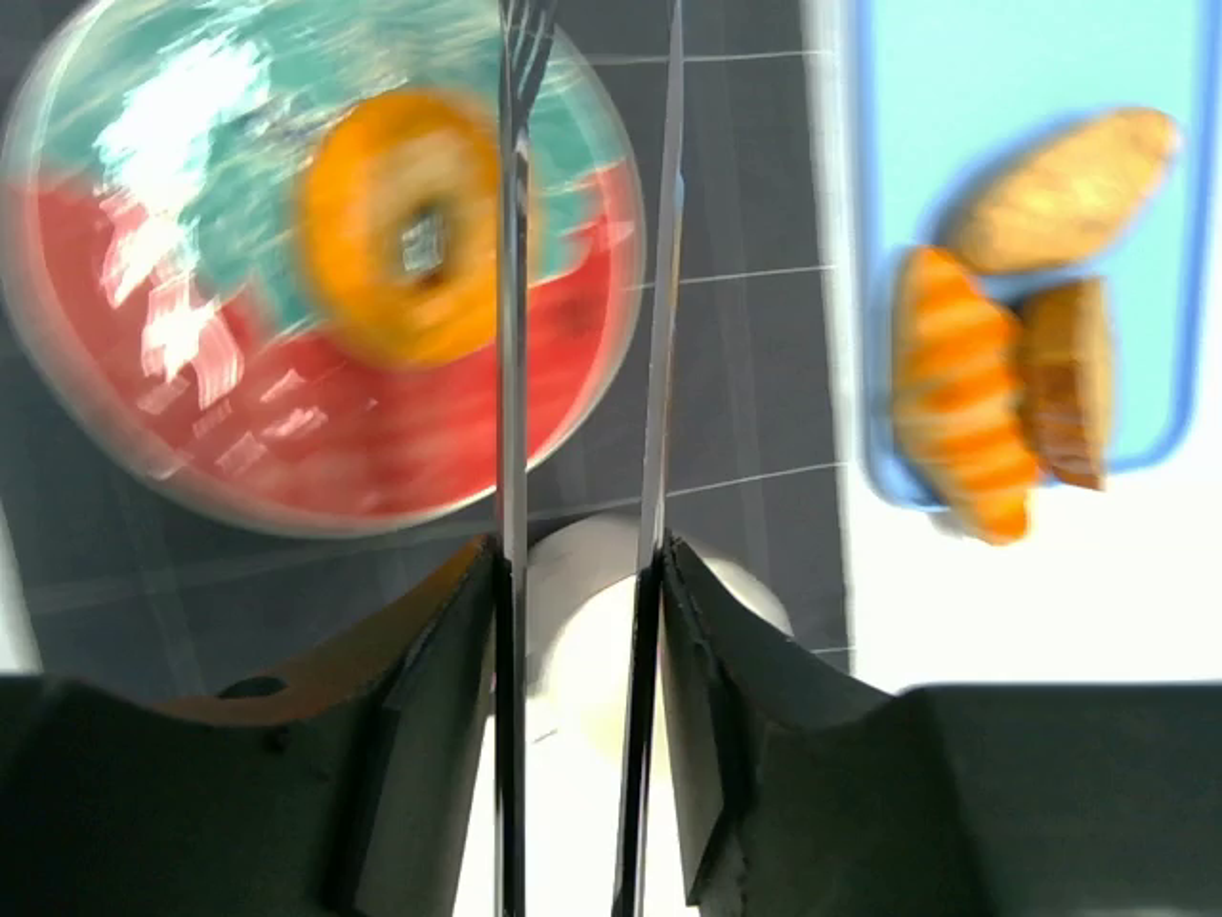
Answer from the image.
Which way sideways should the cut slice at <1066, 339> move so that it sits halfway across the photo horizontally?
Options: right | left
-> left
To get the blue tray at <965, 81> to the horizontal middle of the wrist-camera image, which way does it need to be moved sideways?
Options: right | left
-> left
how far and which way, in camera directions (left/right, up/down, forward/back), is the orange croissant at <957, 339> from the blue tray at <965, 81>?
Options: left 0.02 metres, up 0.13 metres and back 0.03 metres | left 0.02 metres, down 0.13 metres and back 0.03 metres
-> left 0.02 metres, down 0.13 metres and back 0.03 metres
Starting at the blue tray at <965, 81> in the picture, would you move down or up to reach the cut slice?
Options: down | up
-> down
